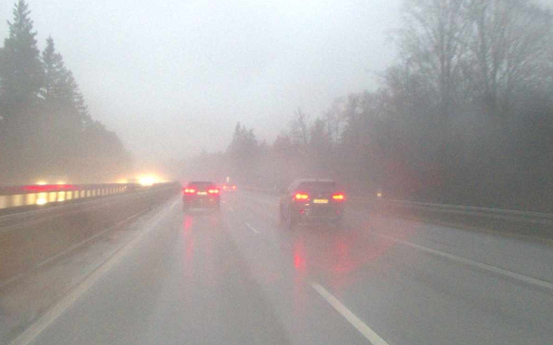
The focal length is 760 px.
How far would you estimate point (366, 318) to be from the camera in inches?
339

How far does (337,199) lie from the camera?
24635mm

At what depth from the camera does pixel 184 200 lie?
3625cm

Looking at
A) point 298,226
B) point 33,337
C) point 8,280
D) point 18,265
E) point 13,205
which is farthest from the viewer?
point 298,226

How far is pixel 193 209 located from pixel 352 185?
43.5 feet

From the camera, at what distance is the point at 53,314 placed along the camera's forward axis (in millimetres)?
8570

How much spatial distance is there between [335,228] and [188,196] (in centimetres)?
1313

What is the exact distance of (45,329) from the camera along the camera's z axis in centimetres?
769

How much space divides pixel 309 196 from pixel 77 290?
47.5 feet

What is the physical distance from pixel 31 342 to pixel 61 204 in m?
14.3

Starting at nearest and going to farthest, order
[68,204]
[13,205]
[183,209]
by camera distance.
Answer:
[13,205] → [68,204] → [183,209]

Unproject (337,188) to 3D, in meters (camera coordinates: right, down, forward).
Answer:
(1.95, 0.49, 24.64)

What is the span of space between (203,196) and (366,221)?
523 inches

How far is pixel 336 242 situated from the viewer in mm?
24678

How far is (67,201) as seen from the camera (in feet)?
71.8

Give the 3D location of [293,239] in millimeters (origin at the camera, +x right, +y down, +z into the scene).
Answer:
(550, 2067, 24456)

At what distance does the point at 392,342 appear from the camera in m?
7.57

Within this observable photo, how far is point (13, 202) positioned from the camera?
50.7 feet

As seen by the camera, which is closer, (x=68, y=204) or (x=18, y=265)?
(x=18, y=265)

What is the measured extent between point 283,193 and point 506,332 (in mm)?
16646

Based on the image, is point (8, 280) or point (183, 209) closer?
point (8, 280)

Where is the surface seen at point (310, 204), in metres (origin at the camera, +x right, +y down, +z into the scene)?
(1.07, 0.99, 24.61)

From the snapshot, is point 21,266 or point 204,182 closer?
point 21,266
